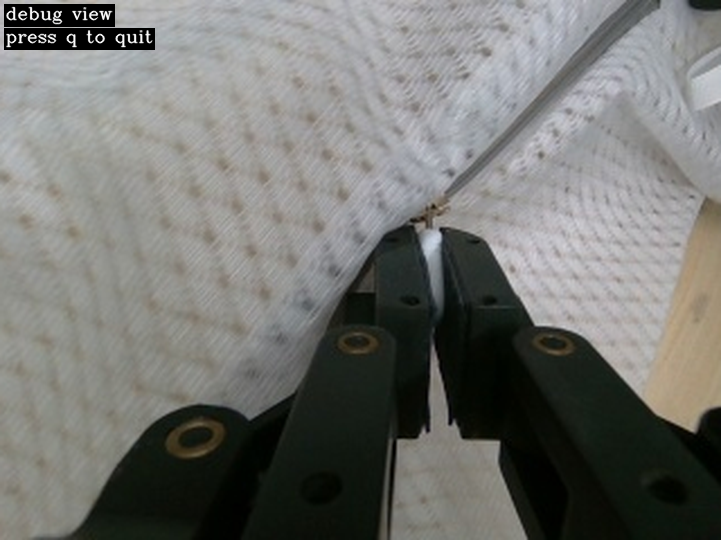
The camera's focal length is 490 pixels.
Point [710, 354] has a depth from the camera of 15.3cm.
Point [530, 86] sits 12.4cm from the camera.
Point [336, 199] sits 12.2cm from the camera.
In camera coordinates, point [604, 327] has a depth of 13.9cm.
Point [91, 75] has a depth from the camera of 12.6cm.
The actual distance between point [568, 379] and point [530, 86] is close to 8.8cm.
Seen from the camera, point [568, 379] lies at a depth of 6.4cm.
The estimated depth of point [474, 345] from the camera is 8.0cm.
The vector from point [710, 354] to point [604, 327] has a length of 4.7cm.
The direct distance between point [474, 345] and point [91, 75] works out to 11.6cm.
